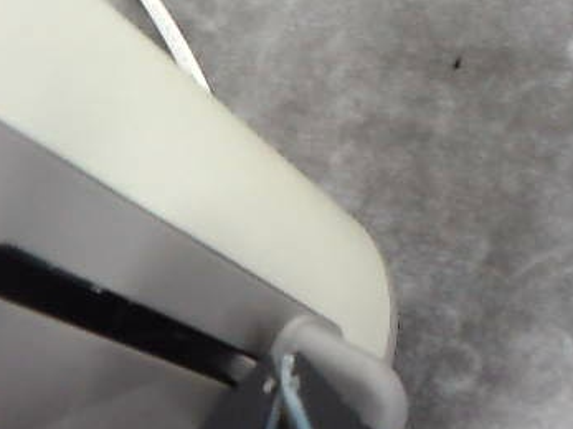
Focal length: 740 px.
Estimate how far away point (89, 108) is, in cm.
10.9
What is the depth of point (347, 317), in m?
0.171
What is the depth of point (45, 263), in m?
0.102
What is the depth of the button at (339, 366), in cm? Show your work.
Actual size ≈ 3.1 cm
Opposite edges: (285, 325), (406, 416)
Apparent size = √((406 - 285)² + (416 - 325)²) = 151 px
Distance from the camera = focal length · actual size / apparent size = 740 · 3.1 / 151 = 15.2 cm
